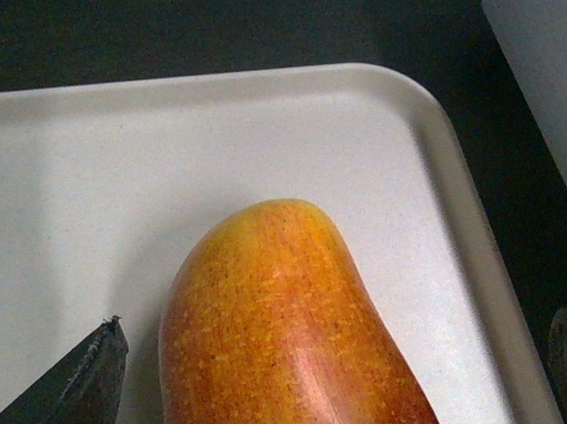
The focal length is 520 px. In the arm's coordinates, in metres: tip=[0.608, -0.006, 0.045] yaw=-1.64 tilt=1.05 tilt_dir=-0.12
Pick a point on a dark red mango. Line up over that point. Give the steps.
Dark red mango: at (304, 380)
Spot straight below the gripper: (330, 350)
Offset right in the picture ~ -0.007 m
Offset up in the picture ~ -0.006 m
Picture right, in the arm's axes = (cos(yaw), sin(yaw)) = (cos(-1.64), sin(-1.64)) = (-0.069, -0.998)
Picture up, in the arm's axes = (-sin(yaw), cos(yaw)) = (0.998, -0.069)
Move = offset right * picture right + offset up * picture up = -0.007 * (-0.069, -0.998) + (-0.006) * (0.998, -0.069) = (-0.006, 0.007) m
Goal = tip + move = (0.608, -0.006) + (-0.006, 0.007) = (0.602, 0.001) m
Length of the move = sqrt((-0.006)**2 + 0.007**2) = 0.009 m
Lined up before moving (within 0.02 m)? 0.009 < 0.02, so yes
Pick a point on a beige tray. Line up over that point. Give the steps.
Beige tray: at (19, 202)
Spot straight below the gripper: (330, 350)
Offset right in the picture ~ -0.095 m
Offset up in the picture ~ 0.065 m
Picture right, in the arm's axes = (cos(yaw), sin(yaw)) = (cos(-1.64), sin(-1.64)) = (-0.069, -0.998)
Picture up, in the arm's axes = (-sin(yaw), cos(yaw)) = (0.998, -0.069)
Move = offset right * picture right + offset up * picture up = -0.095 * (-0.069, -0.998) + 0.065 * (0.998, -0.069) = (0.071, 0.090) m
Goal = tip + move = (0.608, -0.006) + (0.071, 0.090) = (0.679, 0.084) m
Length of the move = sqrt(0.071**2 + 0.090**2) = 0.115 m
Lined up before moving (within 0.02 m)? 0.115 >= 0.02, so no
